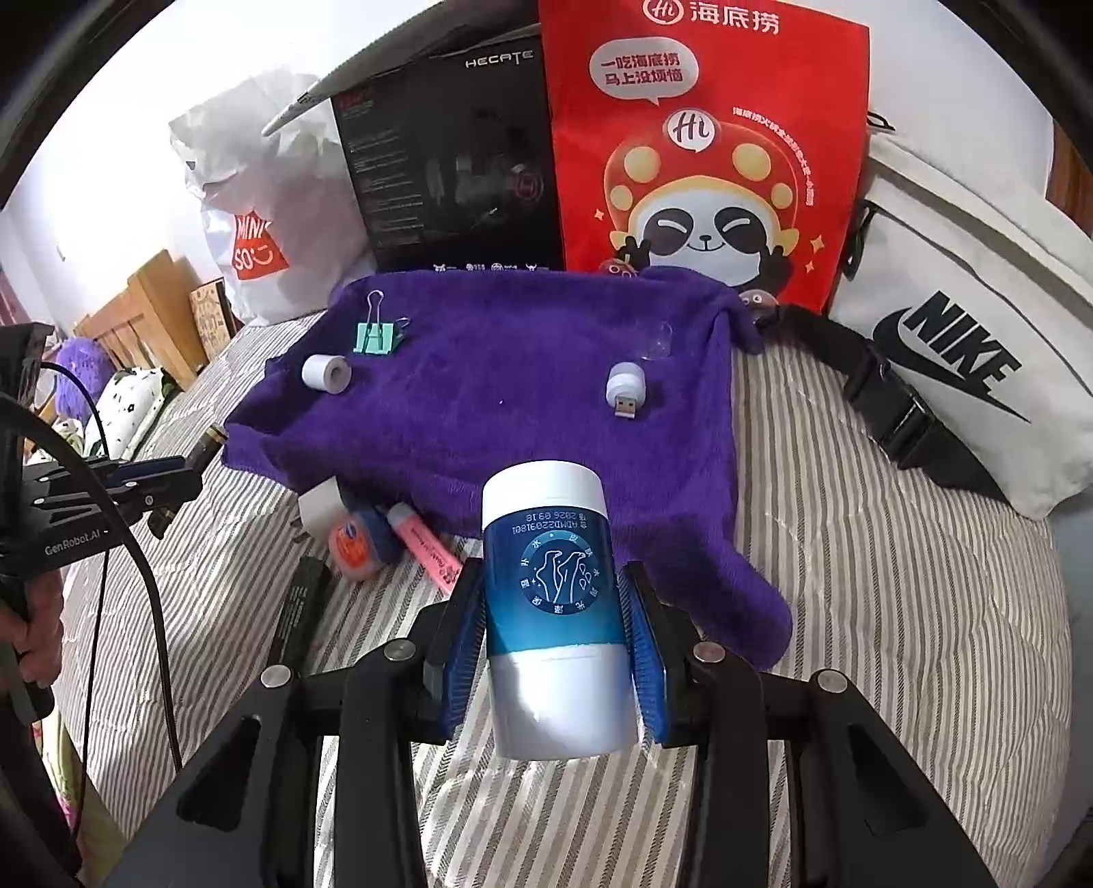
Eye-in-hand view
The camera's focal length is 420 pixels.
(1) Distance of the pink tube at pixel (442, 565) relative to the smooth blue-and-white cylindrical bottle at pixel (555, 643)?
1. 0.117 metres 2. 0.230 metres 3. 0.450 metres
Solution: 1
(2) Before the grasp: does the smooth blue-and-white cylindrical bottle fit within a 0.01 metres grip aperture?
1. No 2. Yes
Solution: 1
